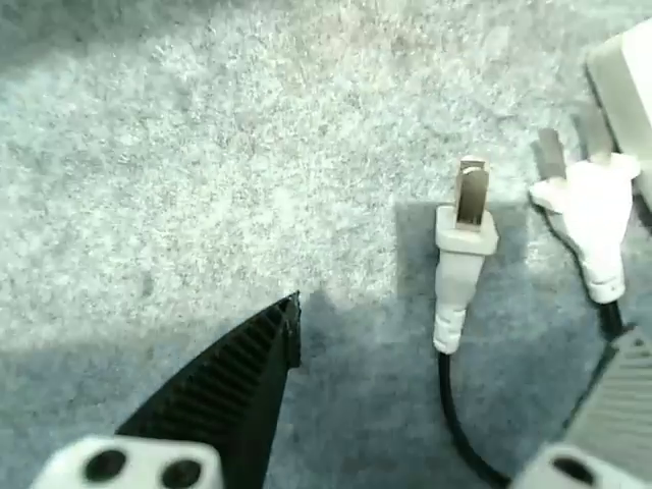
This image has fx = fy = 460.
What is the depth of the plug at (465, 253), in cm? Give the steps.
Actual size ≈ 4.6 cm
Opposite edges: (464, 317), (468, 157)
Size in the image = √((468 − 464)² + (317 − 157)²) = 160 px
Depth = focal length × actual size / size in the image = 460 × 4.6 / 160 = 13.2 cm
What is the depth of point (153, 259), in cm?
13.3
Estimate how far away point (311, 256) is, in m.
0.13
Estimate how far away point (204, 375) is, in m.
0.10
